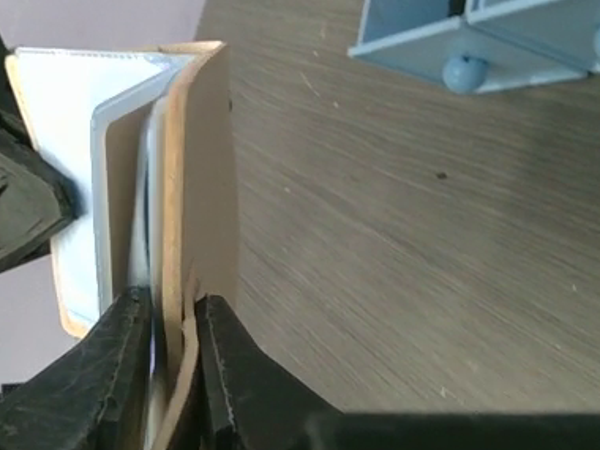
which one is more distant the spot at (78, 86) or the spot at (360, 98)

spot at (360, 98)

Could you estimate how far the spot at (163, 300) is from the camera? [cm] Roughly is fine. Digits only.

13

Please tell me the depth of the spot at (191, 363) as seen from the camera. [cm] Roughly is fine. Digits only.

11

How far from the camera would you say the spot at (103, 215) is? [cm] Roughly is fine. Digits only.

14

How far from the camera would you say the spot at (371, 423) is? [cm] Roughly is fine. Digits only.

4

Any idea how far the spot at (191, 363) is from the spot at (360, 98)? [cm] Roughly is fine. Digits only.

37

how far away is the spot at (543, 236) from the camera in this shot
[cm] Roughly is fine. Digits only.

33

